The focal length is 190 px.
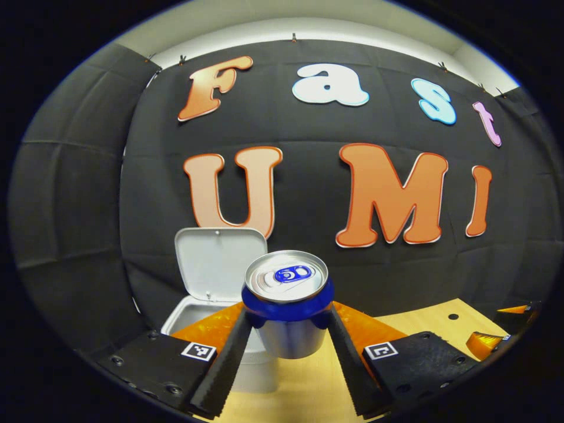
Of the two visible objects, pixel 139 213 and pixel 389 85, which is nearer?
pixel 389 85

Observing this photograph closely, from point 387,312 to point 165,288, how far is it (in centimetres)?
64.0

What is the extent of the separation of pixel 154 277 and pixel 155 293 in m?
0.074

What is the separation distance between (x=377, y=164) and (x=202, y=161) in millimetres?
375

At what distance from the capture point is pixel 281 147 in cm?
36.6

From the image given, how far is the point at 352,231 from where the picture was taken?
0.370 m

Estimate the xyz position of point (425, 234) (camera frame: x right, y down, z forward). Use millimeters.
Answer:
(339, 61, 347)

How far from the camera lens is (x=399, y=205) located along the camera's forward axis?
0.349 meters

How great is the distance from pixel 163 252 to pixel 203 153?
311 millimetres

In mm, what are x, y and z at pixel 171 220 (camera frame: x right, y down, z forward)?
(-274, 23, 407)

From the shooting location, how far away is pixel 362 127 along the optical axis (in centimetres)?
34.1

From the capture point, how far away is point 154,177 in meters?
0.397

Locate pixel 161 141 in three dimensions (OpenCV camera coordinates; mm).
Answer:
(-314, -208, 385)

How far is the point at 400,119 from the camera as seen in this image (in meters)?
0.328

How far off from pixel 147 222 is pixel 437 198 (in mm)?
744

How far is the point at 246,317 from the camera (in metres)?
0.103

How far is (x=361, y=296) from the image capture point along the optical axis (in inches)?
15.06

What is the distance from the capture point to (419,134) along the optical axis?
328 millimetres

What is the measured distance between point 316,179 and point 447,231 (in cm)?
39.0

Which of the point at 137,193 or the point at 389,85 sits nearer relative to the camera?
the point at 389,85
